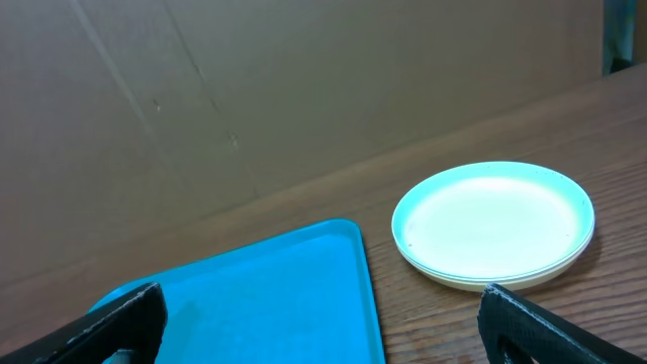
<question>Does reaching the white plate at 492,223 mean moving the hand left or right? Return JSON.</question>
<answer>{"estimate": "right"}</answer>
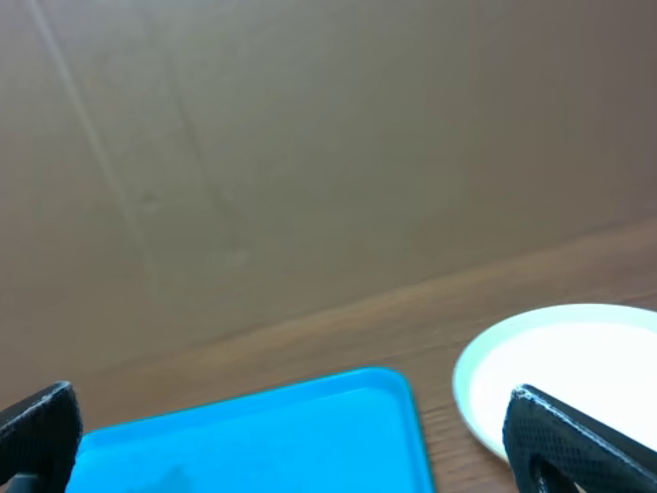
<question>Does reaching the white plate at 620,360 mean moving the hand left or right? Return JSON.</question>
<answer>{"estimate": "right"}</answer>
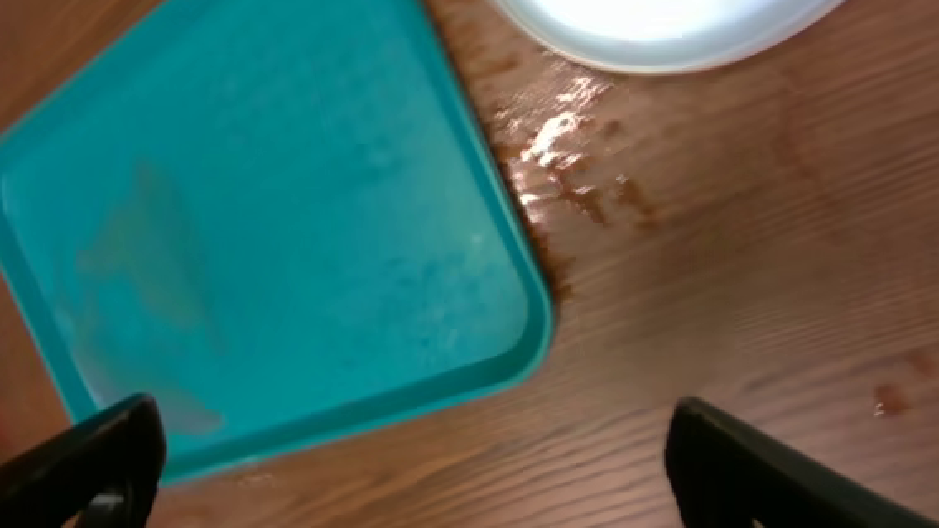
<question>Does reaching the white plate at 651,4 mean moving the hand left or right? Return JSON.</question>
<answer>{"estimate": "right"}</answer>
